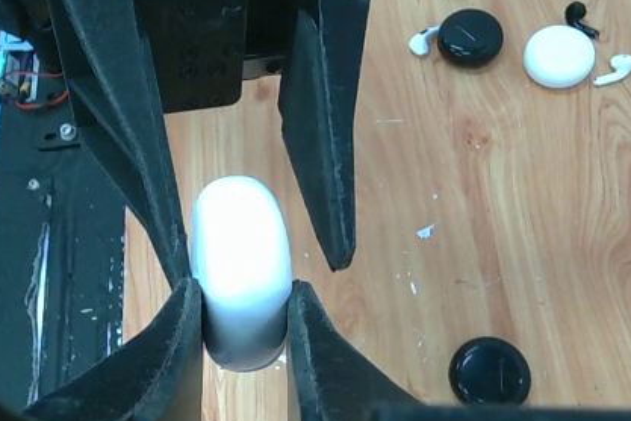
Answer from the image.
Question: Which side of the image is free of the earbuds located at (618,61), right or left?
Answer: left

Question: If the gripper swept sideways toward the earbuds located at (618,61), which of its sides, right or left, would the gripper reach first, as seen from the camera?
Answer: left

